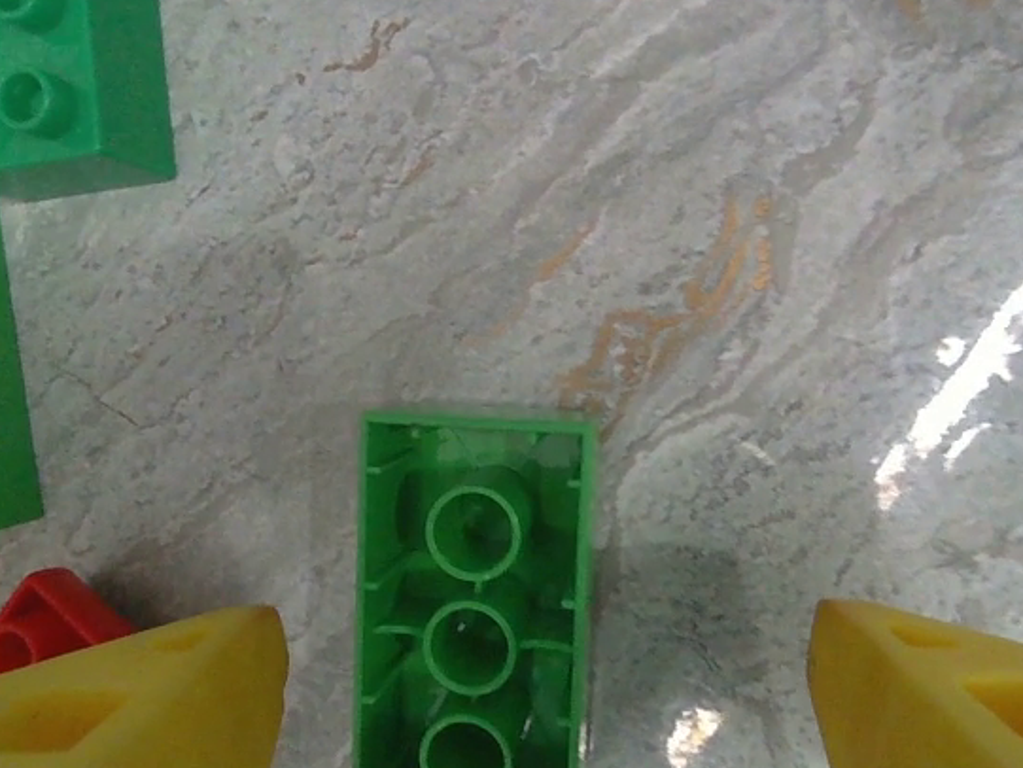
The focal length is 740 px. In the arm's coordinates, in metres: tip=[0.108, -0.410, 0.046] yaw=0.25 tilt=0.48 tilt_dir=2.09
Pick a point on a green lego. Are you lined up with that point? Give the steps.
Green lego: pixel (437, 744)
Spot straight below the gripper: (552, 622)
Error right in the picture ≈ -0.016 m
Error up in the picture ≈ -0.019 m
Picture right, in the arm's axes = (cos(yaw), sin(yaw)) = (cos(0.25), sin(0.25)) = (0.969, 0.247)
Picture up, in the arm's axes = (-sin(yaw), cos(yaw)) = (-0.247, 0.969)
Move = error right * picture right + error up * picture up = -0.016 * (0.969, 0.247) + (-0.019) * (-0.247, 0.969) = (-0.011, -0.022) m
Target = tip + move = (0.108, -0.410) + (-0.011, -0.022) = (0.097, -0.432) m
Distance to move = sqrt((-0.011)^2 + (-0.022)^2) = 0.025 m
Lined up (within 0.02 m)? 0.025 >= 0.02, so no
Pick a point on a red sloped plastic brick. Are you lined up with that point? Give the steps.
Red sloped plastic brick: pixel (52, 619)
Spot straight below the gripper: (552, 622)
Error right in the picture ≈ -0.082 m
Error up in the picture ≈ -0.006 m
Picture right, in the arm's axes = (cos(yaw), sin(yaw)) = (cos(0.25), sin(0.25)) = (0.969, 0.247)
Picture up, in the arm's axes = (-sin(yaw), cos(yaw)) = (-0.247, 0.969)
Move = error right * picture right + error up * picture up = -0.082 * (0.969, 0.247) + (-0.006) * (-0.247, 0.969) = (-0.078, -0.026) m
Target = tip + move = (0.108, -0.410) + (-0.078, -0.026) = (0.030, -0.436) m
Distance to move = sqrt((-0.078)^2 + (-0.026)^2) = 0.082 m
Lined up (within 0.02 m)? 0.082 >= 0.02, so no
